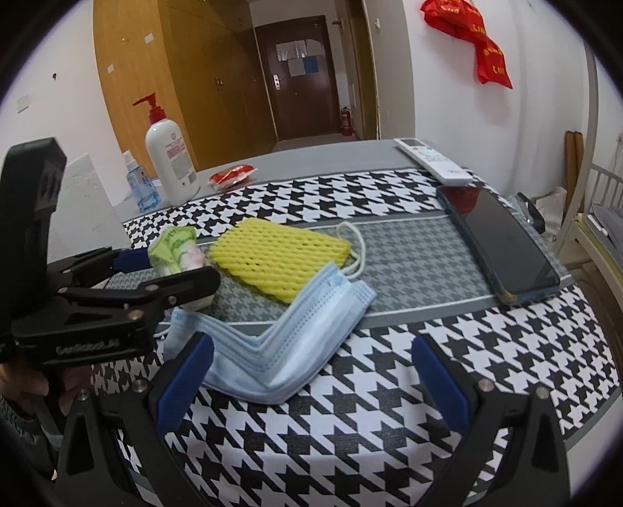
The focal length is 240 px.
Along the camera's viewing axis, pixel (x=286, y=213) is 26 centimetres out.
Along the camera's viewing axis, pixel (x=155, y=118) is 25 centimetres out.
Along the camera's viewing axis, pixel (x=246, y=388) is 11 centimetres out.
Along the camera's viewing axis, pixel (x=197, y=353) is 9 centimetres out.
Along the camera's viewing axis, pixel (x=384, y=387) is 11 centimetres out.
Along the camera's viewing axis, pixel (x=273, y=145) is 321 centimetres out.
